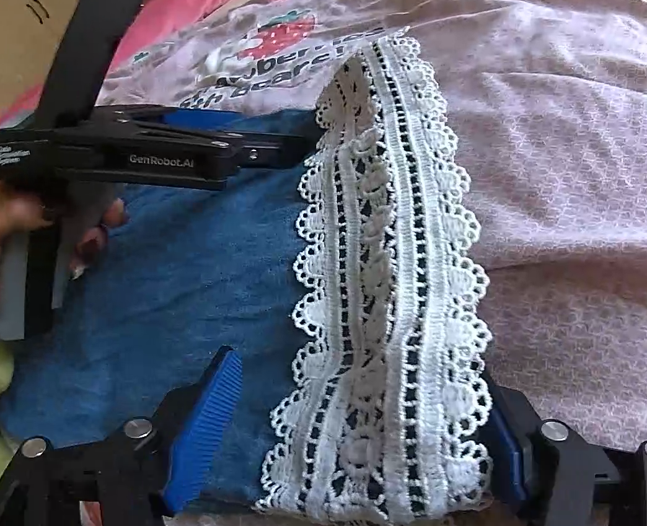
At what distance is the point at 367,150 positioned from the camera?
0.465 ft

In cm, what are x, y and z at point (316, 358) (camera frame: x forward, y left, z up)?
(12.1, 0.2, -3.1)

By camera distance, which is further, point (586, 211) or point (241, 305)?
point (241, 305)

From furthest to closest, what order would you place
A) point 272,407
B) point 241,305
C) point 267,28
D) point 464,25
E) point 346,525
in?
point 267,28 → point 464,25 → point 241,305 → point 272,407 → point 346,525

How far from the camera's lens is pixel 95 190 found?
0.162 meters

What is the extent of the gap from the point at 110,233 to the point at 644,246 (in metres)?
0.275

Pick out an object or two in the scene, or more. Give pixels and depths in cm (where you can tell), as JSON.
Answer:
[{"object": "white lace hem", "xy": [391, 262]}, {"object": "blue pants", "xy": [168, 292], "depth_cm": 17.0}, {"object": "pink bedspread", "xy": [620, 236], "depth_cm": 9.4}]

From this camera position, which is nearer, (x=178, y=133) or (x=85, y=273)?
(x=178, y=133)

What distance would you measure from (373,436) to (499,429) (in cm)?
3.3

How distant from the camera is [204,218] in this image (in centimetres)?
18.7

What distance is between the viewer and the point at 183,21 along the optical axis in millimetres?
748

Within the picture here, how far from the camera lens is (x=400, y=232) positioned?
0.388ft

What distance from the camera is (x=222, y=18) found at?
0.531 meters

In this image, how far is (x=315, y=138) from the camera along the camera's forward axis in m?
0.193

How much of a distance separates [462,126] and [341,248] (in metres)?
0.076

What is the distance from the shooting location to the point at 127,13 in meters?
0.119

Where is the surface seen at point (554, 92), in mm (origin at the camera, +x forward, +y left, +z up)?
(131, -99, 74)

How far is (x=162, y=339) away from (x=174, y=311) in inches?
0.56
